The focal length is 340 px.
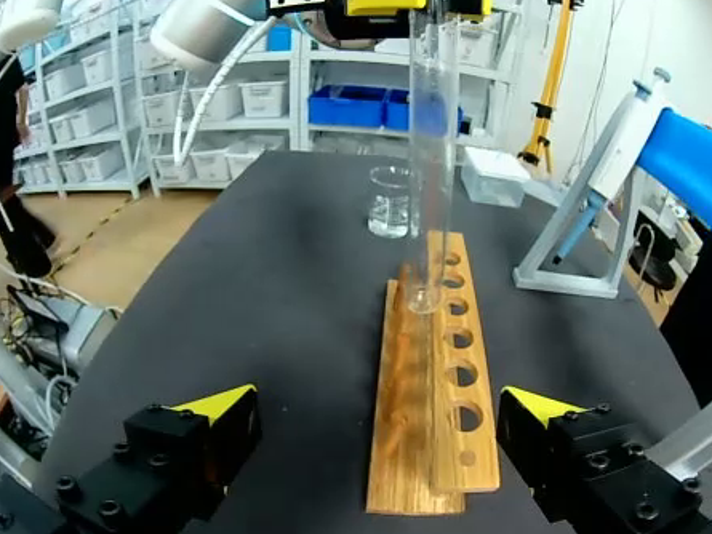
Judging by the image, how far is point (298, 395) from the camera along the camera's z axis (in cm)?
26.8

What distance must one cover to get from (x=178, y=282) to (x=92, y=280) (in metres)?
1.678

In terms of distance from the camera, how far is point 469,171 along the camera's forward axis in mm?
590

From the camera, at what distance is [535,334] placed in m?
0.325

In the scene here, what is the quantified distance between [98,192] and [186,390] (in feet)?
10.109

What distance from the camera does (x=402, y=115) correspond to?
165.5 cm

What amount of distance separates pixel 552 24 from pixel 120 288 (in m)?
3.052

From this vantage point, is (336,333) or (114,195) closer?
(336,333)

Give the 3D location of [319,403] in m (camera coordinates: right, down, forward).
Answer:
(-0.032, 0.113, 0.263)

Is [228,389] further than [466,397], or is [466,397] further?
[228,389]

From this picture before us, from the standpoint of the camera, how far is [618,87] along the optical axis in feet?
5.412

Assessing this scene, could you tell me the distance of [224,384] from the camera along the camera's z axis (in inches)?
10.69

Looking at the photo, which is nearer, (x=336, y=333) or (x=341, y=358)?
(x=341, y=358)

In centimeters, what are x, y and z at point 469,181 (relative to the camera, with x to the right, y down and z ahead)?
(20.8, -16.0, 58.6)

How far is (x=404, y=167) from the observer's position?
0.684 m

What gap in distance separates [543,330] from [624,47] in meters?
2.644

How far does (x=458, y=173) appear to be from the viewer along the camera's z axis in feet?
2.227

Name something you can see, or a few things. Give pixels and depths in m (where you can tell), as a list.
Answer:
- rack (437,397): 0.179 m
- test tube (426,109): 0.120 m
- small beaker (391,202)
